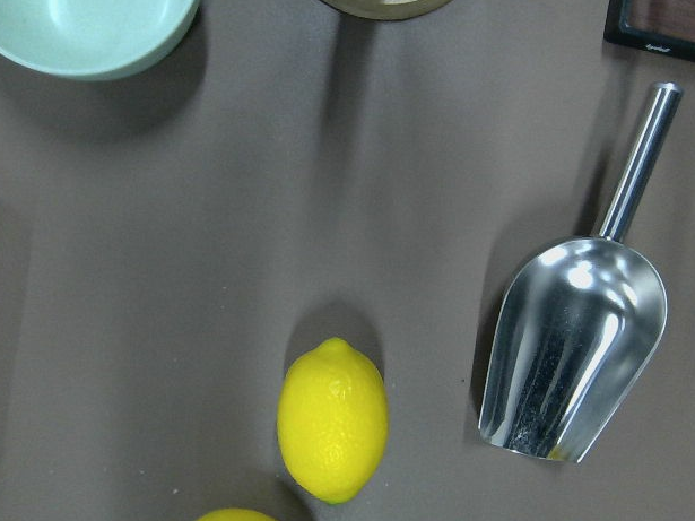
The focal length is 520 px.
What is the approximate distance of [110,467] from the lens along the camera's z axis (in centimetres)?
33.0

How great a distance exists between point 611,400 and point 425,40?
10.12 inches

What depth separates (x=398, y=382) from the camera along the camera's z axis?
1.121 feet

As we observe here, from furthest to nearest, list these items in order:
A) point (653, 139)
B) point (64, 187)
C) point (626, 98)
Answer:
1. point (626, 98)
2. point (64, 187)
3. point (653, 139)

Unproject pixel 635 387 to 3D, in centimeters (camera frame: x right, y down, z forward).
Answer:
(19.4, 8.5, 35.1)

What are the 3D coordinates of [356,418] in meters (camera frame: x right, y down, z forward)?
(0.005, 0.084, 0.278)

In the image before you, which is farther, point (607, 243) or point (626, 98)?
point (626, 98)

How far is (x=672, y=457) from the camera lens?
353mm

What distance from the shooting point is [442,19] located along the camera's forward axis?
34.4 cm

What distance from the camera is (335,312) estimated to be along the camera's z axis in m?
0.339

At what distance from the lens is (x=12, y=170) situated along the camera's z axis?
32.6 centimetres

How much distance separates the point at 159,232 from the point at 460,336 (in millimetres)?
205

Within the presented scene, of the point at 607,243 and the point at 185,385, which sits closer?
the point at 607,243

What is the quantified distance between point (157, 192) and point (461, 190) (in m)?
0.196

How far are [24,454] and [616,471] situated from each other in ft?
1.261

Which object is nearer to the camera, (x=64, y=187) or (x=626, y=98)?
(x=64, y=187)

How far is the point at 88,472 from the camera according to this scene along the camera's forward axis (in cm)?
32.9

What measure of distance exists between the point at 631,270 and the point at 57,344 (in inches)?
13.87

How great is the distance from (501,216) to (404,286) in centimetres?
8.0

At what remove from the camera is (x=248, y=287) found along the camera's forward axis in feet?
1.101

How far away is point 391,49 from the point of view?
342 millimetres

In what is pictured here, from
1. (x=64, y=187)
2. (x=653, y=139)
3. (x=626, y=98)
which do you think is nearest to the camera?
(x=653, y=139)

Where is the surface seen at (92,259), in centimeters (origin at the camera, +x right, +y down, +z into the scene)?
(-16.1, -0.1, 32.9)
